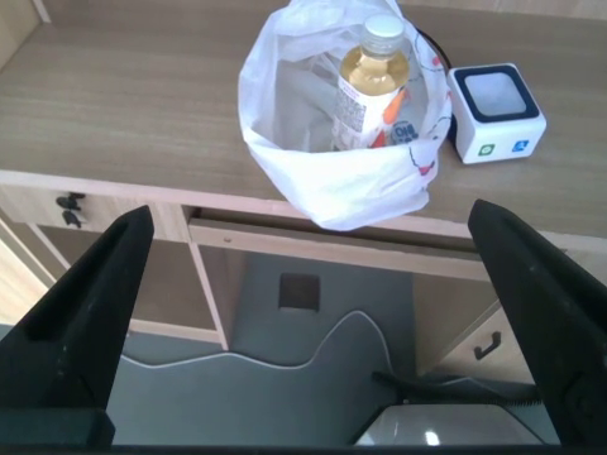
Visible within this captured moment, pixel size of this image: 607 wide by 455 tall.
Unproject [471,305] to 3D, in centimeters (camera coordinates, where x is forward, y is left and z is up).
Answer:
(79.7, -30.2, -14.3)

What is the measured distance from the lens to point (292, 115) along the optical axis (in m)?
0.559

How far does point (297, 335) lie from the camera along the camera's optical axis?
109.6 centimetres

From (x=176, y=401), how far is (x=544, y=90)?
0.954 m

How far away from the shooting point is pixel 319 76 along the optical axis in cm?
60.2

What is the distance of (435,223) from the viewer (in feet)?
1.597

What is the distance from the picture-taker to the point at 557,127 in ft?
1.951

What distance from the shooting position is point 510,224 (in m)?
0.120

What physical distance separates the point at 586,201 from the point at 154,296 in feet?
2.817

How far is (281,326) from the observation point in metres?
1.107

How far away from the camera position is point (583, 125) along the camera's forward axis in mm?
600

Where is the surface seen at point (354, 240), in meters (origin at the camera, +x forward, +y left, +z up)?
(0.568, -0.066, -0.019)

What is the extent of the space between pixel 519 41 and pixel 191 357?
0.944m

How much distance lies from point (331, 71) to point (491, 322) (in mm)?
486

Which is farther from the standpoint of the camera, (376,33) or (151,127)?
(151,127)

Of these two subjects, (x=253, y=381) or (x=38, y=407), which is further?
(x=253, y=381)

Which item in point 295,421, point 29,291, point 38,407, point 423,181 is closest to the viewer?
point 38,407

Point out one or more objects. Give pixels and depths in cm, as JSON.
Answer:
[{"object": "bag", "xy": [334, 177], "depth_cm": 40.0}]
